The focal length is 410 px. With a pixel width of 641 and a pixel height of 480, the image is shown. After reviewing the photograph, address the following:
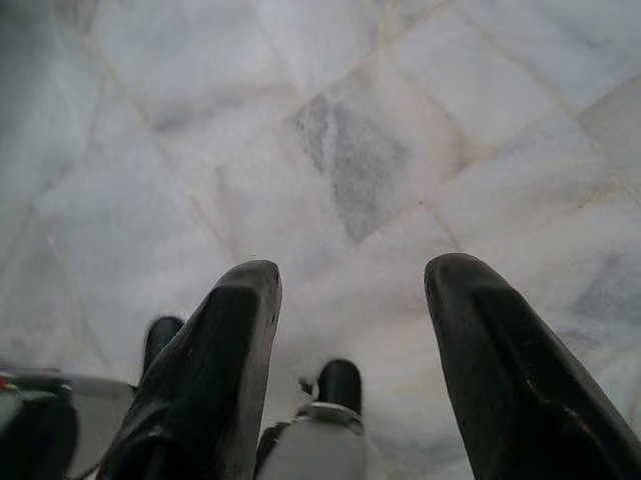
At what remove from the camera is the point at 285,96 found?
703mm

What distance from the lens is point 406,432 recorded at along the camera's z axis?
616 mm

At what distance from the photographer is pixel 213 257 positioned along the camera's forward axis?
67.0cm

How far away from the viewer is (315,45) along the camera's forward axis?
712 millimetres

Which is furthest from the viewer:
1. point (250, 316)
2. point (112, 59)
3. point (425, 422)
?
point (112, 59)

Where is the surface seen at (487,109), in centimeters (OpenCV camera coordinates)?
(28.3, -21.0, 67.8)

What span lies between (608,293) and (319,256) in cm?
45.5

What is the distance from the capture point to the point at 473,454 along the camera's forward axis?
0.075 metres

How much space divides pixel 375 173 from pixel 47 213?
0.573 m

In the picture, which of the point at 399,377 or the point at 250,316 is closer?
the point at 250,316

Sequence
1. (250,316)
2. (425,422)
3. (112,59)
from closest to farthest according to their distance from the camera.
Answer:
1. (250,316)
2. (425,422)
3. (112,59)

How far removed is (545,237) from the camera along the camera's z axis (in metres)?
0.643

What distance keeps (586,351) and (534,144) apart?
33.8cm

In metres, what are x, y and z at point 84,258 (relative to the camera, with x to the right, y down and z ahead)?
(-0.397, 0.041, 0.684)

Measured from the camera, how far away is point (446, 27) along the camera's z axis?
703 mm

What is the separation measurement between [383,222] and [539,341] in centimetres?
60.2

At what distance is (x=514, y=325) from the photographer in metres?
0.067

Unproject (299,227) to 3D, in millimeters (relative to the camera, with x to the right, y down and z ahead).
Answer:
(-32, -11, 669)

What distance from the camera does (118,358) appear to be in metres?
0.656

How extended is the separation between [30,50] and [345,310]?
2.672ft

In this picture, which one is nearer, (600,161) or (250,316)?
(250,316)

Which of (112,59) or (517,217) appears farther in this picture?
(112,59)

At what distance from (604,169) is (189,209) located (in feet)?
2.248
